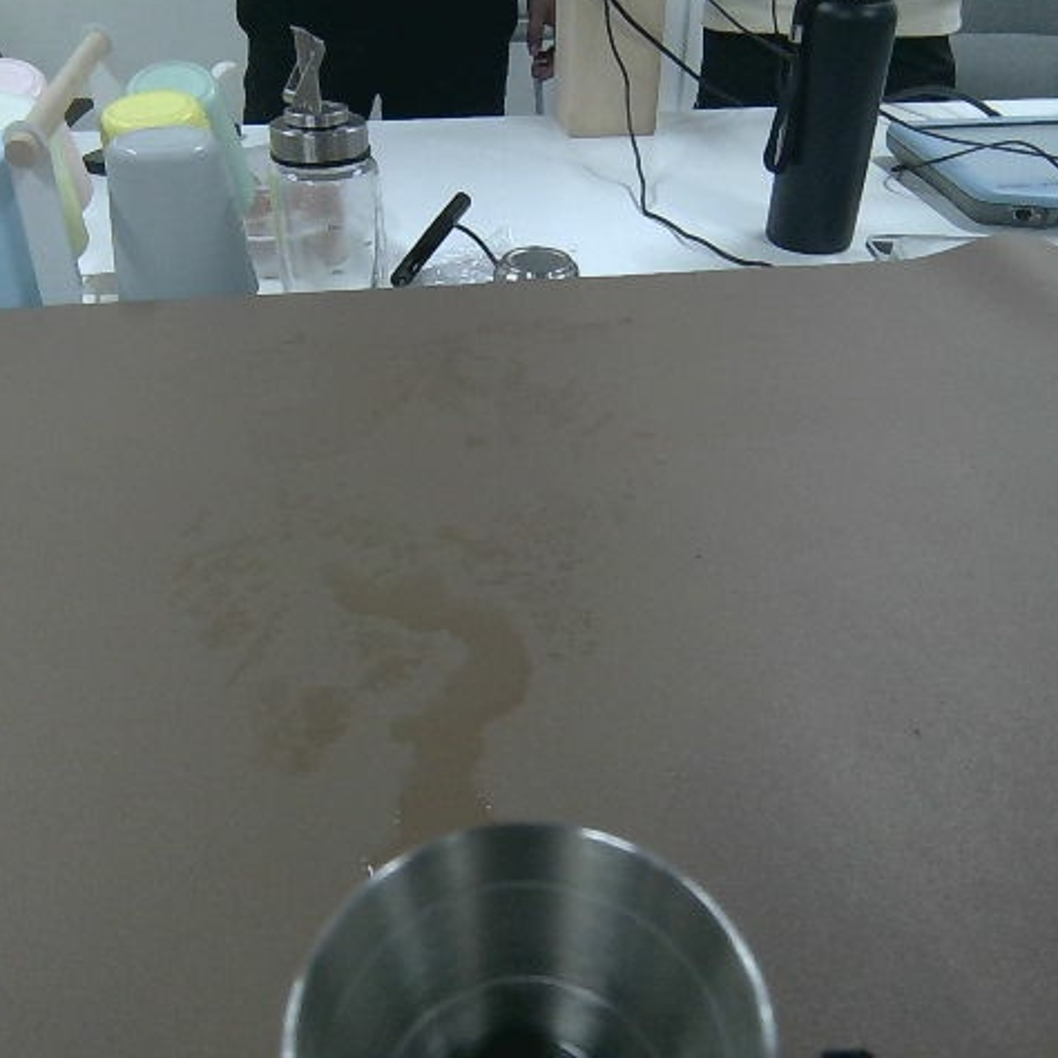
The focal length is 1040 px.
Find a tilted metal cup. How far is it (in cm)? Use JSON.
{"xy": [534, 947], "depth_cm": 19.8}
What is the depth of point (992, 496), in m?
0.382
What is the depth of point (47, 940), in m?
0.234
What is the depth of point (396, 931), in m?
0.185
